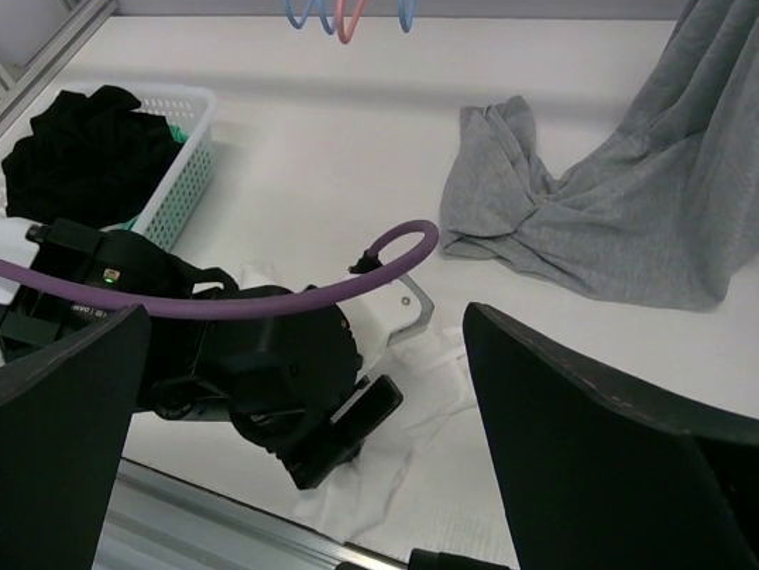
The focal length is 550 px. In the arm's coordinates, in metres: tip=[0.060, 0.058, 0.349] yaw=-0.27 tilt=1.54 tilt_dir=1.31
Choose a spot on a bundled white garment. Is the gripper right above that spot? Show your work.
Bundled white garment: pixel (428, 366)
Spot straight below the gripper: (401, 543)
Offset right in the picture ≈ 0.039 m
Offset up in the picture ≈ 0.143 m
Picture right, in the arm's axes = (cos(yaw), sin(yaw)) = (cos(-0.27), sin(-0.27)) = (0.964, -0.267)
Picture up, in the arm's axes = (-sin(yaw), cos(yaw)) = (0.267, 0.964)
Move = offset right * picture right + offset up * picture up = 0.039 * (0.964, -0.267) + 0.143 * (0.267, 0.964) = (0.076, 0.127) m
New position = tip + move = (0.060, 0.058) + (0.076, 0.127) = (0.136, 0.185) m
Length of the move = sqrt(0.076^2 + 0.127^2) = 0.148 m
Lined up (within 0.02 m)? 0.148 >= 0.02, so no
